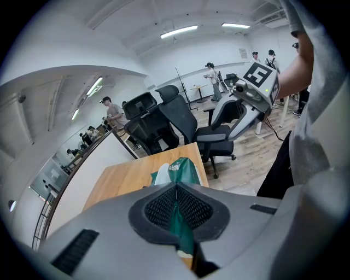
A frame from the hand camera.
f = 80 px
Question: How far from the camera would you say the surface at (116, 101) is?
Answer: It's about 375 cm away.

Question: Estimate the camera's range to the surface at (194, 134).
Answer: 108 cm, roughly.

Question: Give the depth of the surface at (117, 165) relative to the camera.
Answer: About 69 cm from the camera.

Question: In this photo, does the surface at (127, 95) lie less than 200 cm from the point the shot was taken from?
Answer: no

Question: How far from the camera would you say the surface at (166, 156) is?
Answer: Around 54 cm.

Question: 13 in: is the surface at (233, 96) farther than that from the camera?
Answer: no

